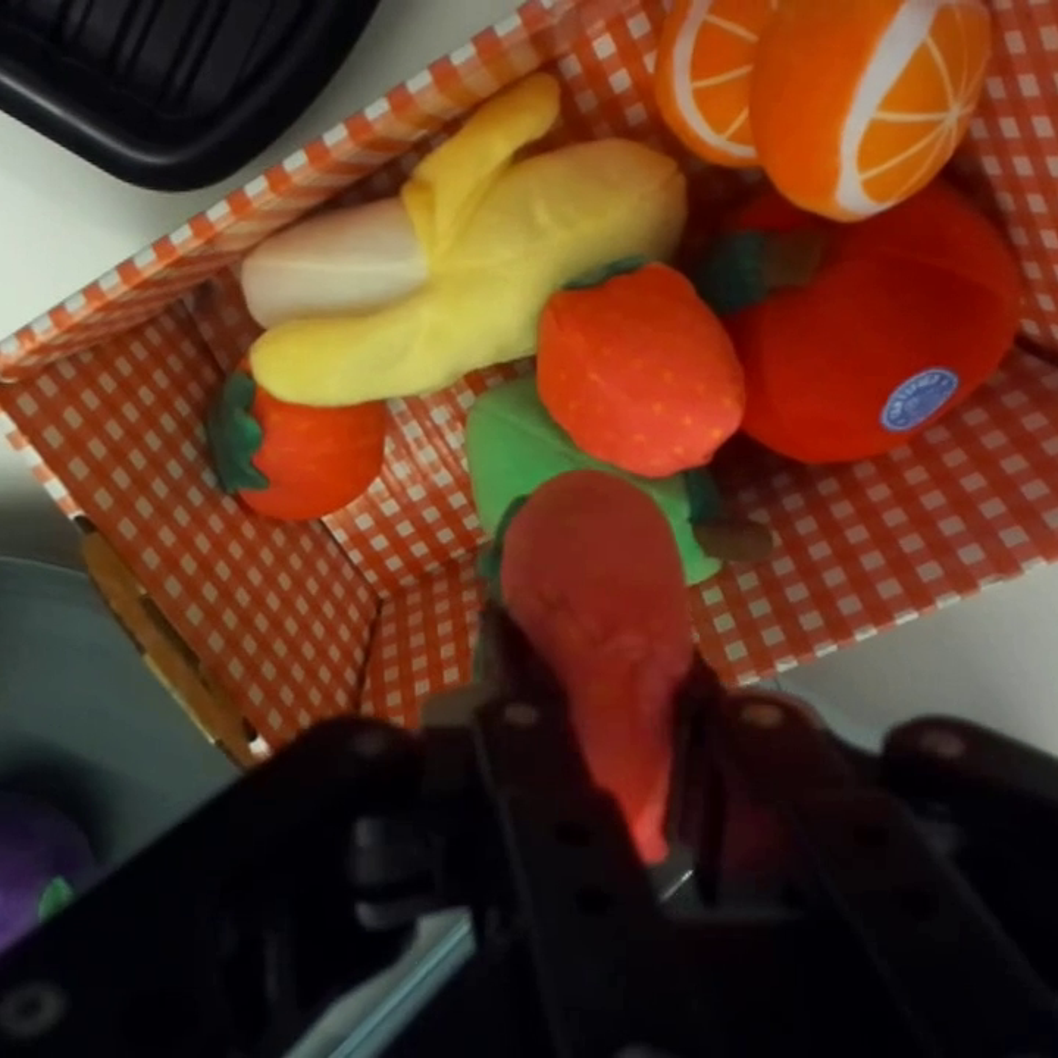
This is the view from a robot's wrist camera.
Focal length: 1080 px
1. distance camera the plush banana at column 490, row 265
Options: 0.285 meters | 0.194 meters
0.285 meters
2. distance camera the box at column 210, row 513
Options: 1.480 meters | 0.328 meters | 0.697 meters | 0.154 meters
0.328 meters
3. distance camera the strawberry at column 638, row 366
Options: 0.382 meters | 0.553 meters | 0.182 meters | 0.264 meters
0.264 meters
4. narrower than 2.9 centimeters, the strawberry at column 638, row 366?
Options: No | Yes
No
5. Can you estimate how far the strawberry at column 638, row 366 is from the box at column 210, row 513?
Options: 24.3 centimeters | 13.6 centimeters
13.6 centimeters
